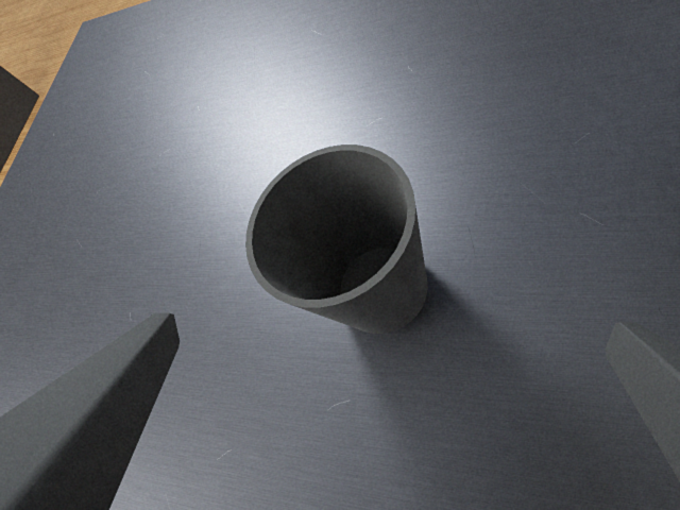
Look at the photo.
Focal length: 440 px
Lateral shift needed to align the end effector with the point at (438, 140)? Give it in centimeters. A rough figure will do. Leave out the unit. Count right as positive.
4

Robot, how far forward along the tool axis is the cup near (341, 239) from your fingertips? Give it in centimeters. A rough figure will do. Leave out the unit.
12

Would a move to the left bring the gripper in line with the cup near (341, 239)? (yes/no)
Yes.

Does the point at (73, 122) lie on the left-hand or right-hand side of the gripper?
left

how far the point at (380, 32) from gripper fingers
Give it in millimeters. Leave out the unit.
285

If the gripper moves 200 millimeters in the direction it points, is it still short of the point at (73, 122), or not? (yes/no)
Yes.

